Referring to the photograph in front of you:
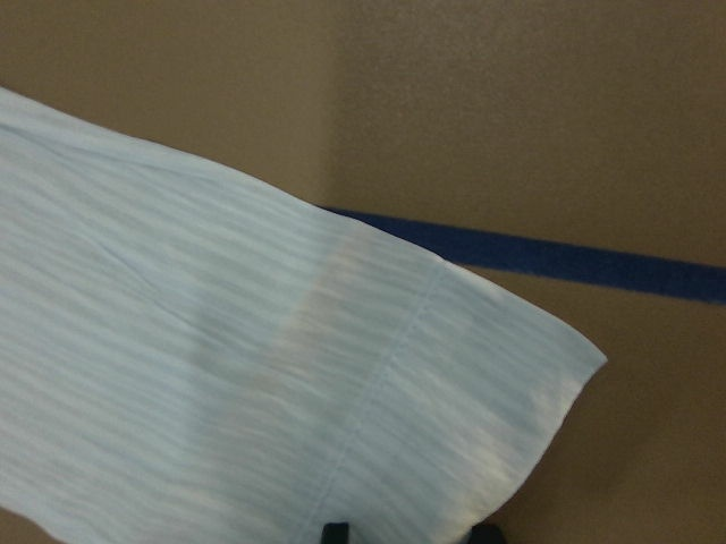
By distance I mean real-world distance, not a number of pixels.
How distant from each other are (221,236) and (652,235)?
12.0 centimetres

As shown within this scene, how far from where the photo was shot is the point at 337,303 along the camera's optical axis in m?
0.150

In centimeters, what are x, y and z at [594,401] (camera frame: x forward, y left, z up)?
(14.6, -6.4, -3.7)

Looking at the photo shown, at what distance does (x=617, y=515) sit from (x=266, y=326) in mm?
113

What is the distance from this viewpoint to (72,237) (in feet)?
0.506

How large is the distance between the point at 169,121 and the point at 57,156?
35 mm

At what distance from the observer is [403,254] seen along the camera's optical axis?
14.8cm

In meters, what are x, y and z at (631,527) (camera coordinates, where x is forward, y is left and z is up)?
(0.147, -0.075, -0.073)

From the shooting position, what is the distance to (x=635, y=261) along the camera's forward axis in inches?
5.66

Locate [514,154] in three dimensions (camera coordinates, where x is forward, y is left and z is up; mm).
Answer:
(145, -41, 32)

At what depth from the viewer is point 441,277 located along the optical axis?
0.484 ft

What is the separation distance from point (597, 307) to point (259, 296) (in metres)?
0.095

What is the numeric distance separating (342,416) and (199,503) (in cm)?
5.0

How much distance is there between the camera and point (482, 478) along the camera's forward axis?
14.9 cm

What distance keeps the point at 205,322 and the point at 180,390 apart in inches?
0.84

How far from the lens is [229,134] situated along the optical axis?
0.493 ft

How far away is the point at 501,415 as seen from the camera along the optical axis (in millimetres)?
148

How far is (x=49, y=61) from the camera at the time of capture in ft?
0.502
